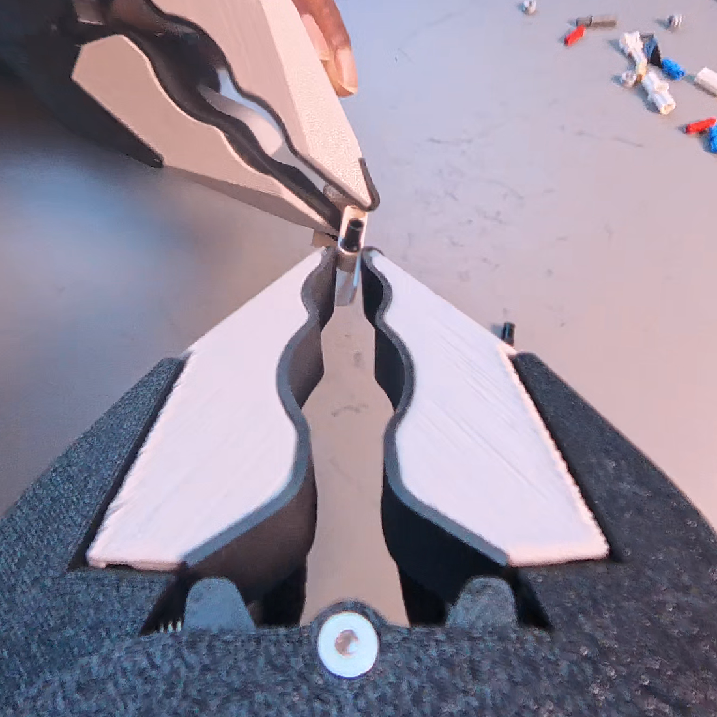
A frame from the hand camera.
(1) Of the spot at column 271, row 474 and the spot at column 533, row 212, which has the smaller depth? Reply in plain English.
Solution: Comparing the spot at column 271, row 474 and the spot at column 533, row 212, the smaller distance from the camera belongs to the spot at column 271, row 474.
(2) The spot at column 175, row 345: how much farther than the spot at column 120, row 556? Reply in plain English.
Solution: The additional distance from the camera to the spot at column 175, row 345, beyond the spot at column 120, row 556, is 15.2 centimeters.
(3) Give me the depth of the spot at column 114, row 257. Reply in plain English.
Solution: From where the picture was taken, the spot at column 114, row 257 is about 23.9 centimeters away.
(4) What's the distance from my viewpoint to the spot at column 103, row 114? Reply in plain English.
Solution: The range from the camera to the spot at column 103, row 114 is 16.4 centimeters.
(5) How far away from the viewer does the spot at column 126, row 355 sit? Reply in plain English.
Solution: Looking through the camera, the spot at column 126, row 355 is about 21.7 centimeters away.
